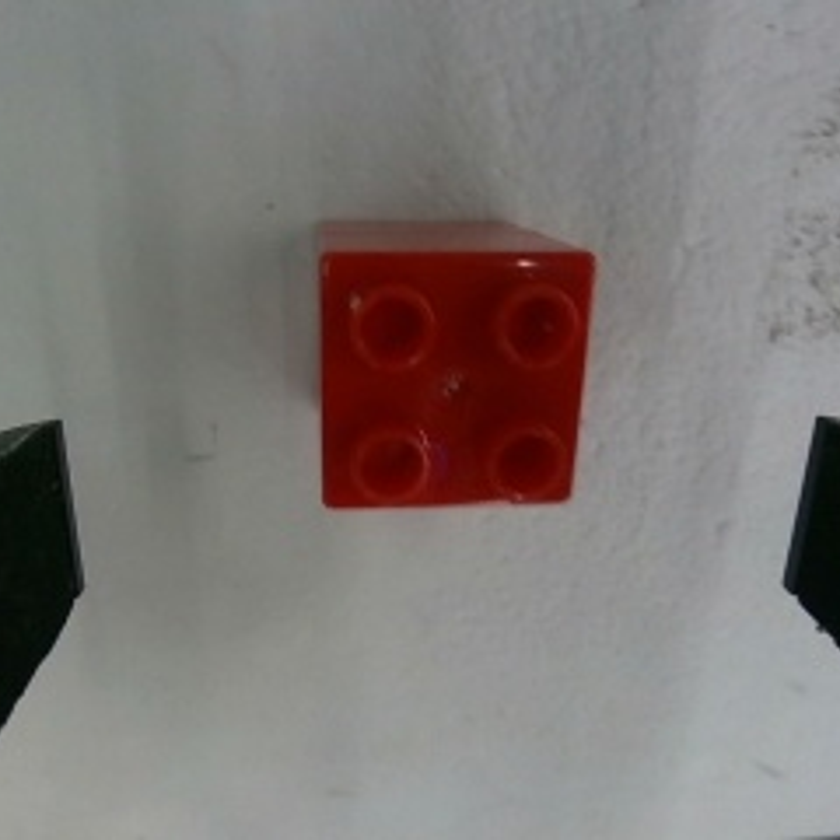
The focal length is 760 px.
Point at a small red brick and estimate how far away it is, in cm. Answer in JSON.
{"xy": [456, 369], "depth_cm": 9.0}
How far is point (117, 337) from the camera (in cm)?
12.8
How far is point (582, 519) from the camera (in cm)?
14.9
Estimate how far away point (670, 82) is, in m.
0.122
